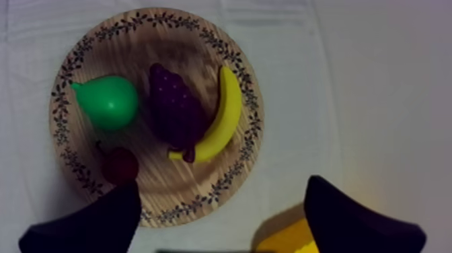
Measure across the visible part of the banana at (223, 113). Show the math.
Actual size ~ 11.9 cm
Edges: (208, 160), (235, 77)
Size in the image = sqrt((235 - 208)**2 + (160 - 77)**2) = 87 px
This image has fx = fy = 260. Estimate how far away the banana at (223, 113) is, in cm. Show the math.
Distance = focal length * actual size / size in the image = 260 * 11.9 / 87 = 35.6 cm
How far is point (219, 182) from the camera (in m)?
0.37
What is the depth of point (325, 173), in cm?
47.8
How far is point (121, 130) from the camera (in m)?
0.32
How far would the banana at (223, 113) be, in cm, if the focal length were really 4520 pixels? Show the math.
Distance = focal length * actual size / size in the image = 4520 * 11.9 / 87 = 618.3 cm
